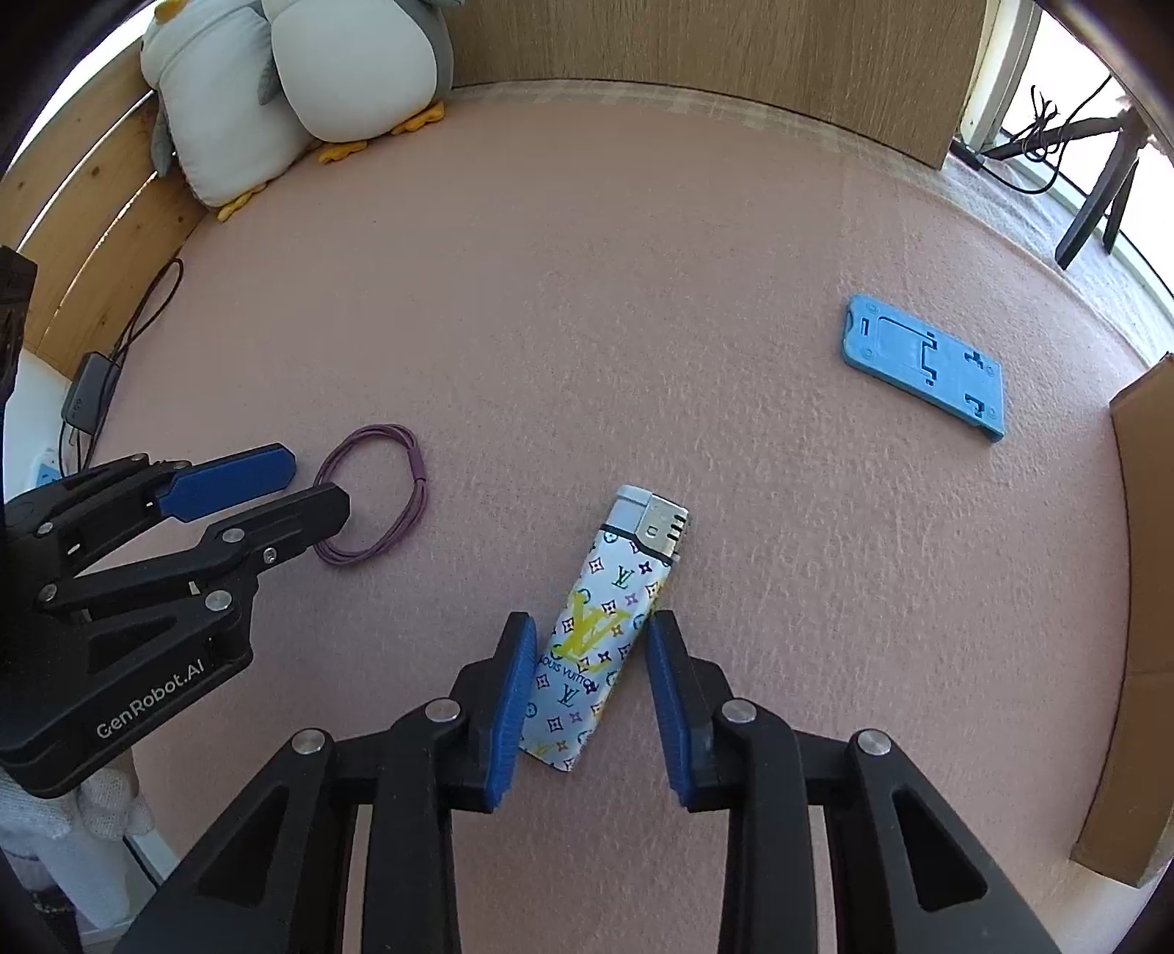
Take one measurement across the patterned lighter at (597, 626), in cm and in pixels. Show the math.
Physical size ~ 2.1 cm
Edge pixels: (563, 610), (632, 644)
Apparent size = sqrt((632 - 563)**2 + (644 - 610)**2) = 77 px
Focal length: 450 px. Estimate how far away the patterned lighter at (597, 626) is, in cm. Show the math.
Depth = focal length * physical size / apparent size = 450 * 2.1 / 77 = 12.3 cm
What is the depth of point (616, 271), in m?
0.160
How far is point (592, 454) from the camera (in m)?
0.142
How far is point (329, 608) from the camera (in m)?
0.140
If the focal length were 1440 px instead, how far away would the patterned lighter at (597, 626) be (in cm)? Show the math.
Depth = focal length * physical size / apparent size = 1440 * 2.1 / 77 = 39.3 cm
